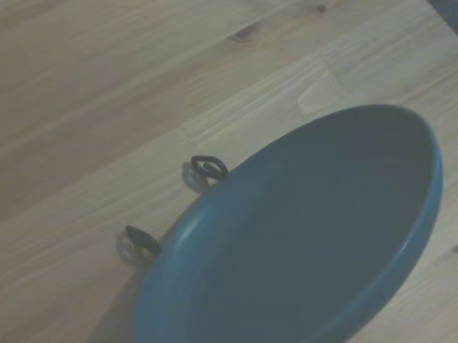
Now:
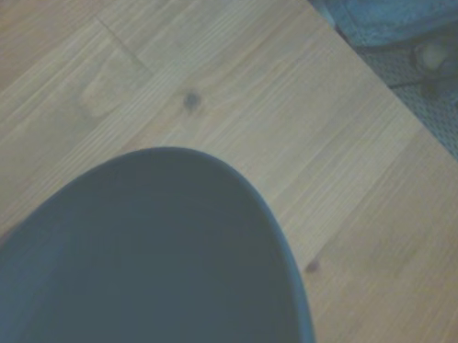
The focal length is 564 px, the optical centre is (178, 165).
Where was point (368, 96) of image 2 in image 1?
out of view
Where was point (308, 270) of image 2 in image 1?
[456, 254]
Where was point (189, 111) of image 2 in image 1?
hidden
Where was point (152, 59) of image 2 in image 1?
[351, 82]
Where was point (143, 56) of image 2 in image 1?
[345, 79]
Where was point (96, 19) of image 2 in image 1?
[315, 51]
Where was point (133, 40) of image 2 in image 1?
[339, 68]
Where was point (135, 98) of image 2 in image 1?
[335, 106]
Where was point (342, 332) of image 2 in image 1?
out of view
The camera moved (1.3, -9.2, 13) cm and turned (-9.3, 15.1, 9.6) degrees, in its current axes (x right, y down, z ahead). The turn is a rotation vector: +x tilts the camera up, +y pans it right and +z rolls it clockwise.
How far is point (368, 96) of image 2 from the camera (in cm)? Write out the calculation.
Match in image 1: out of view, so can't triangulate
Depth ≈ 36.0 cm
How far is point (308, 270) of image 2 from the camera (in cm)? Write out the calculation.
Match in image 1: (456, 254)
Lens distortion: small
Corrected for the turn = (456, 254) rotated by (9.3, -15.1, -9.6) degrees = (291, 127)
Disparity in y = 127 - 270 = -143 px
Pixels from centre = 127 - 165 = -38 px
Depth = (focal length · move down - pixels from centre · move ahead) / disparity = (564 · (-9.2) - (-38) · 13) / (-143) = (-5188.8 - (-494)) / (-143) = -4694.8 / (-143) = 32.8 cm
